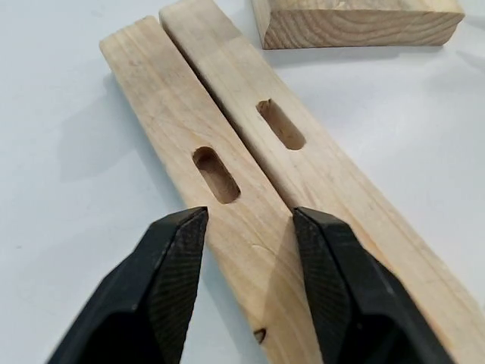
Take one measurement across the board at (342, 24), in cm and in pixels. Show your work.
Real size ≈ 13.7 cm
Endpoints: (257, 24), (457, 24)
Apparent size = 457 − 257 = 200 px
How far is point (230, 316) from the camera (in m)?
0.095
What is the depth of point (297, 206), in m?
0.098
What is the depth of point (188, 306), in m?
0.075
